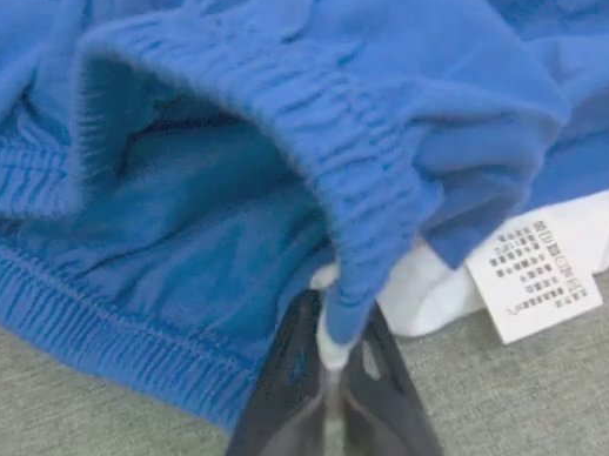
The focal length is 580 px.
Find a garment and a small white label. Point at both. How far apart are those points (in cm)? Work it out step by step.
Garment: at (221, 53), depth ≈ 9.3 cm
Small white label: at (540, 290), depth ≈ 13.4 cm
Gap across the image ≈ 7.9 cm
Depth gap = 13.4 - 9.3 = 4.1 cm
Distance = √(gap across the image² + depth gap²) = √(7.9² + 4.1²) = 8.9 cm
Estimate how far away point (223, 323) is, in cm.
13.0
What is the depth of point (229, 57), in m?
0.093
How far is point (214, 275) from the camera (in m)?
0.130
